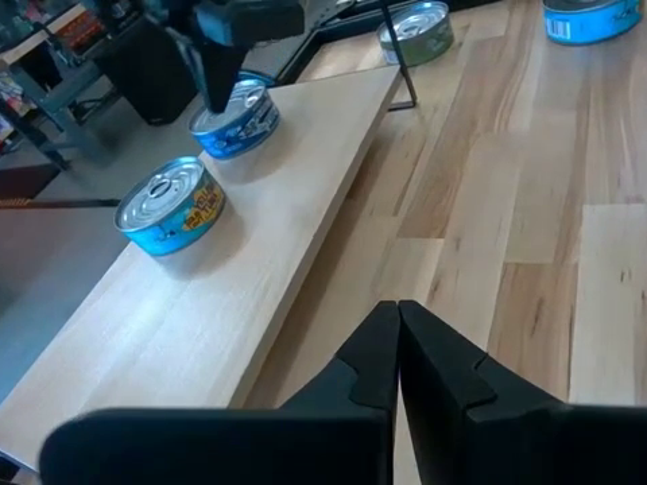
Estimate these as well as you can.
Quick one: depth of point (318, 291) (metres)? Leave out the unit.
0.326
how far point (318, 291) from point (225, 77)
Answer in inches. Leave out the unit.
6.9
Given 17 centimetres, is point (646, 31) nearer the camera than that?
No
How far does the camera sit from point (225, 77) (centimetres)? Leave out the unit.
33.6
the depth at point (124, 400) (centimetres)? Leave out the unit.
27.4
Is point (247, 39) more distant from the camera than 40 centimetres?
No
